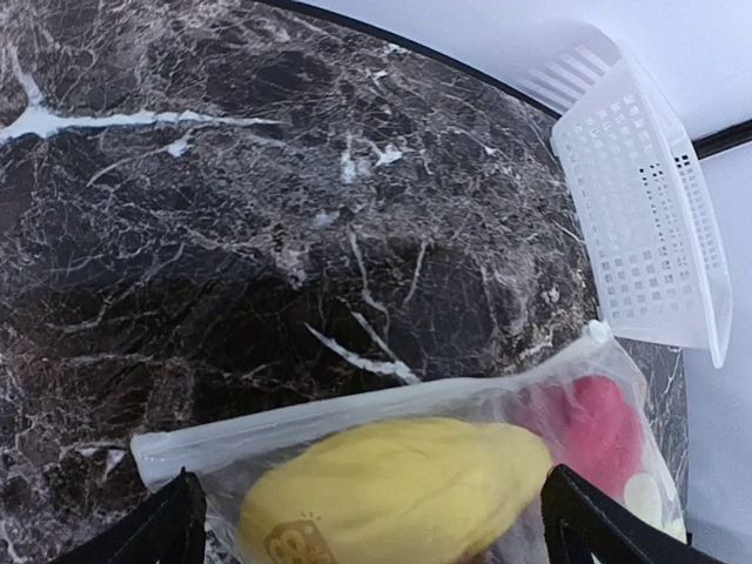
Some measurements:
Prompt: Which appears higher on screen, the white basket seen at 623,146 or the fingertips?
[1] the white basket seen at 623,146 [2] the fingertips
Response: [1]

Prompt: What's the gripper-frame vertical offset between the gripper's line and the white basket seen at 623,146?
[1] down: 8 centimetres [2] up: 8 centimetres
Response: [2]

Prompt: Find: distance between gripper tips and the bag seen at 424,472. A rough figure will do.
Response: 2 centimetres

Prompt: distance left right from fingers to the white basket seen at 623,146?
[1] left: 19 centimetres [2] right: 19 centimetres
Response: [2]

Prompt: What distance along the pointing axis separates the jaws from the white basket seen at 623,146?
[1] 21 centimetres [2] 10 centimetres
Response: [1]

